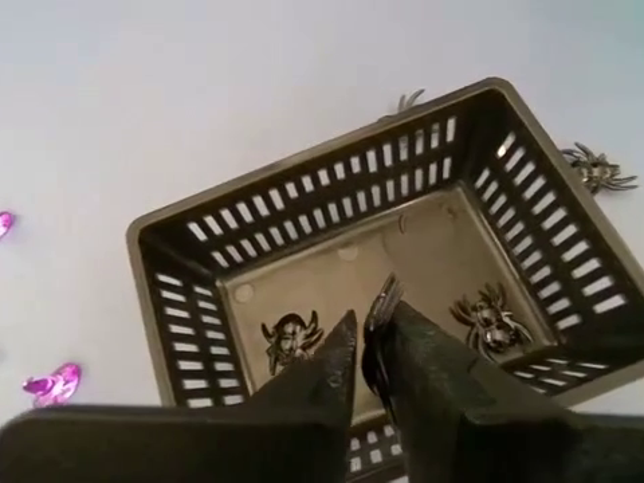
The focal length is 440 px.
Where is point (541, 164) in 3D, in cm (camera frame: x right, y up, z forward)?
(7.8, 2.8, 15.6)

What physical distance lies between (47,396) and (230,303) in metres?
0.09

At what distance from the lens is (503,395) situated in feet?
0.20

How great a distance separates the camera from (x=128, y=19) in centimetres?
27.7

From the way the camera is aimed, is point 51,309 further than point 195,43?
No

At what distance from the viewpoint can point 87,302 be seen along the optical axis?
0.21 meters

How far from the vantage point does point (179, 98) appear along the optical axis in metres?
0.25

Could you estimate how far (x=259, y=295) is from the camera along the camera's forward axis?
199 mm

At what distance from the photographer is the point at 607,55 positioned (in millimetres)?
225

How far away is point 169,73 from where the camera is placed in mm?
257

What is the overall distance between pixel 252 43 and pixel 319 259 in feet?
0.47

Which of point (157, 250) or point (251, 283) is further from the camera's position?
point (251, 283)

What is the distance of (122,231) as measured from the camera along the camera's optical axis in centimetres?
22.2

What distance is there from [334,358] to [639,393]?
0.526 feet

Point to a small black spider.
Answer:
(384, 298)

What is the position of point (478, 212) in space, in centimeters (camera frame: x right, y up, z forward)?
(7.2, 1.3, 20.0)

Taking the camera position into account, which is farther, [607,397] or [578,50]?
[578,50]

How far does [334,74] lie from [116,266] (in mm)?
154
